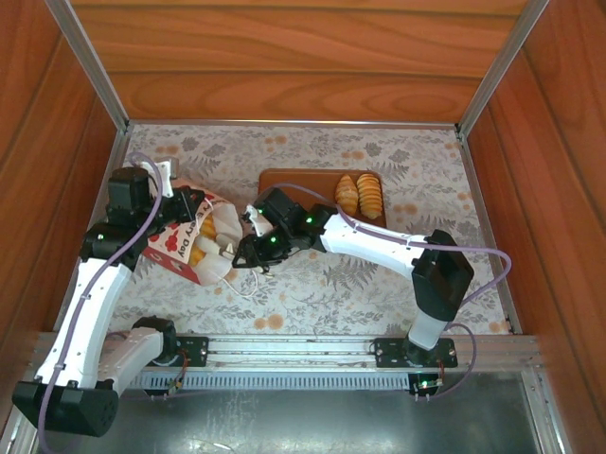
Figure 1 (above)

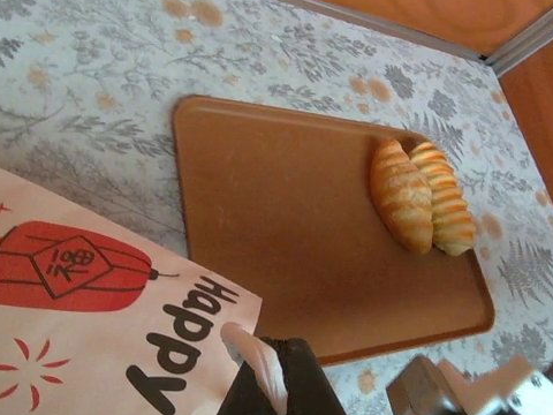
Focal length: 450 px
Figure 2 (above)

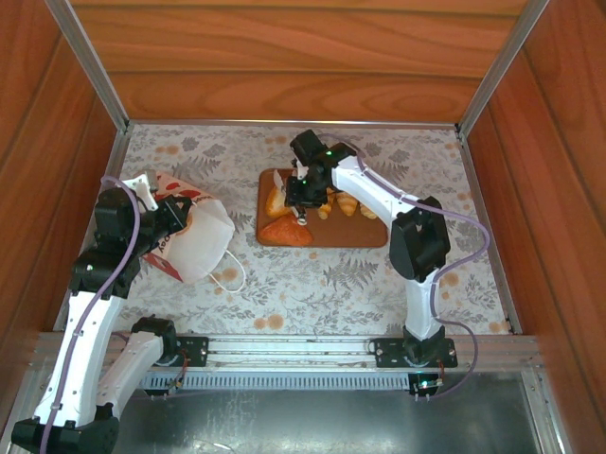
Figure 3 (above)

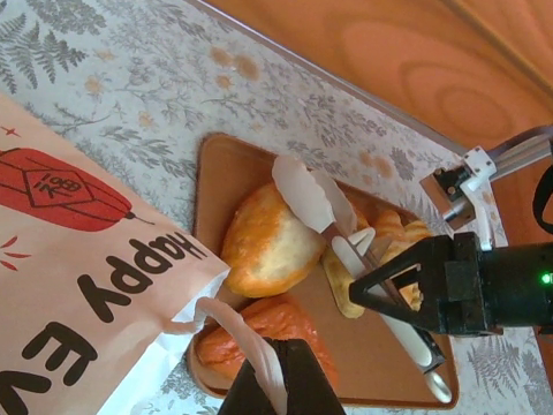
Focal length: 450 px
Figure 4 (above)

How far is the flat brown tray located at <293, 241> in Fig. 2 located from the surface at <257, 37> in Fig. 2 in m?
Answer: I get 0.264 m.
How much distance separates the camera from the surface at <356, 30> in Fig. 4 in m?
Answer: I'd say 0.676 m.
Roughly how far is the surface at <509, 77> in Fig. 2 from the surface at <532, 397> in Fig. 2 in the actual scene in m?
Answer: roughly 0.897 m
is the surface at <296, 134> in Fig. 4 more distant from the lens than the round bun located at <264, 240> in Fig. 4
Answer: yes
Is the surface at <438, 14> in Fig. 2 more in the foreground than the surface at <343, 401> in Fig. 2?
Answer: no
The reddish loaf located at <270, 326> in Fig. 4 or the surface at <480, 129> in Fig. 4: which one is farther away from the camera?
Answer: That would be the surface at <480, 129> in Fig. 4.
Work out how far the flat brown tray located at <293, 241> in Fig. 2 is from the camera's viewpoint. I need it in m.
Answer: 0.444 m from the camera.
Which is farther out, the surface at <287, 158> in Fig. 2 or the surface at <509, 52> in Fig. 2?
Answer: Probably the surface at <509, 52> in Fig. 2.
